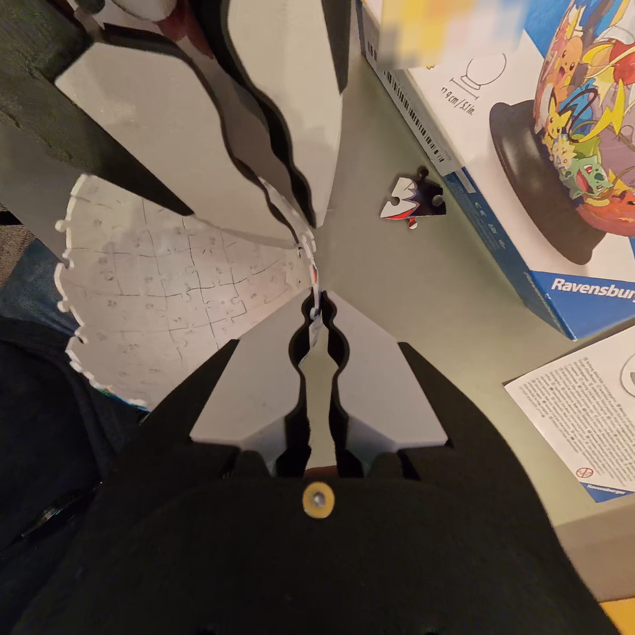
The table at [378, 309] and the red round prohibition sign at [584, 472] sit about 22 centimeters from each other.
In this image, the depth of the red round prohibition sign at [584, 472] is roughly 22 centimeters.
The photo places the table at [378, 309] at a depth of 20 centimeters.
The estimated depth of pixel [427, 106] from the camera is 12 centimeters.
